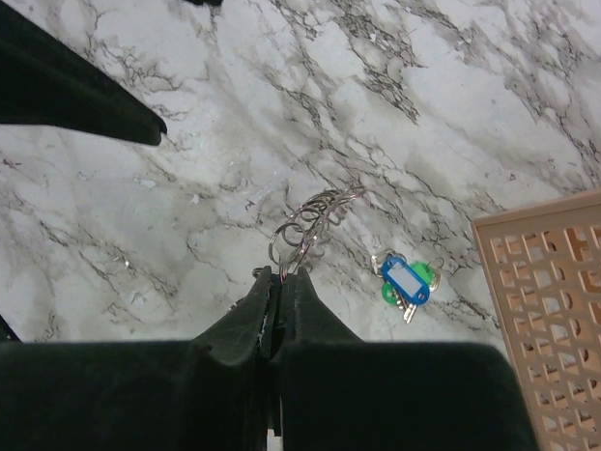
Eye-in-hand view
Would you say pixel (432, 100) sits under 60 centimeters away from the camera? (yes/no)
yes
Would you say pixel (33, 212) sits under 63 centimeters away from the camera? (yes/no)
yes
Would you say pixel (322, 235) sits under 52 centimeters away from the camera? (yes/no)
yes
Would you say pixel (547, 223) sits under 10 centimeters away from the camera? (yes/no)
no
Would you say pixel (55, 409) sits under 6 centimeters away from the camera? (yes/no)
yes
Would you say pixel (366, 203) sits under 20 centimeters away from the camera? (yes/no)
no
